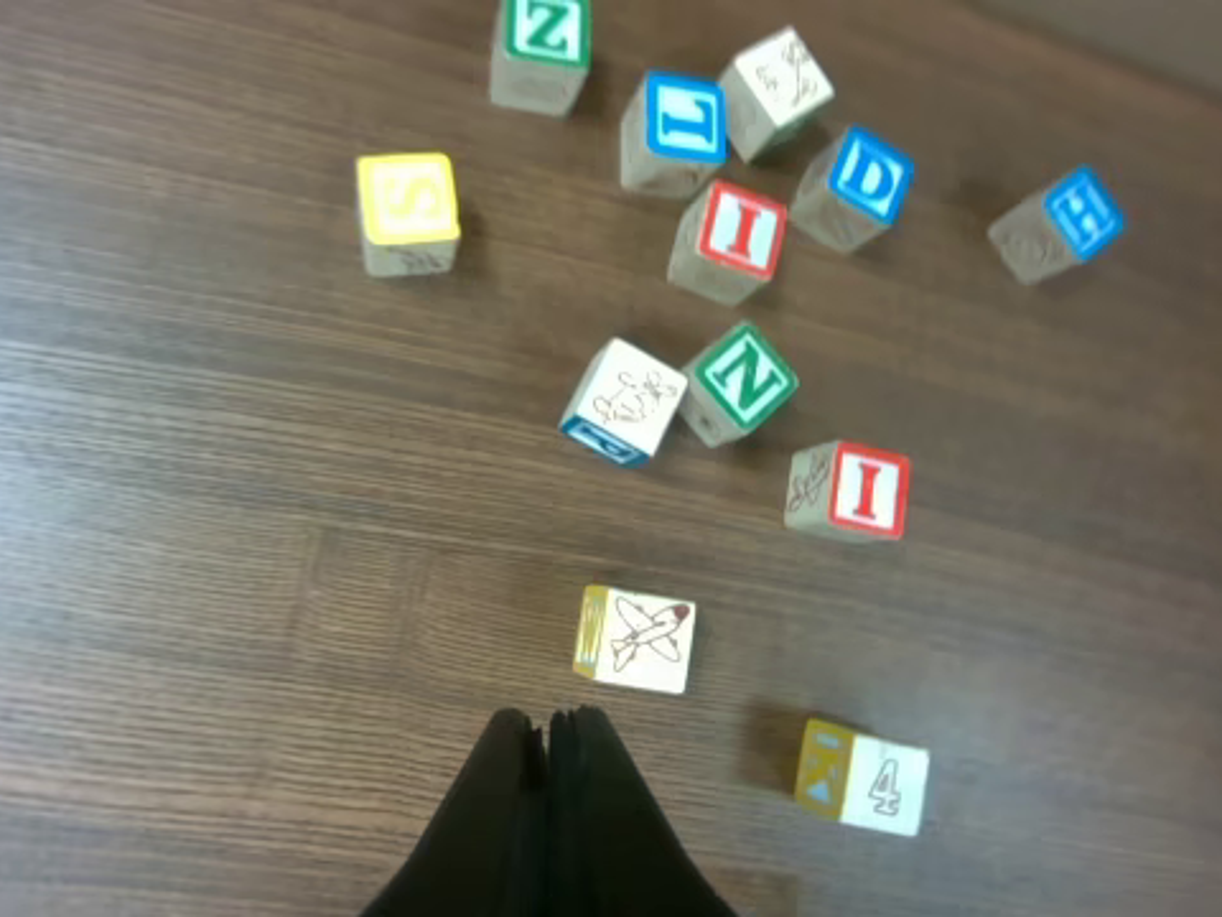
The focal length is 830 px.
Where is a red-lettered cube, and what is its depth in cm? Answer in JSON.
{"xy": [849, 480], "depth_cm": 28.9}
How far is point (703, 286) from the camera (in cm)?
31.4
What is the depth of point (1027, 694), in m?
0.33
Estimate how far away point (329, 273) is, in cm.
29.0
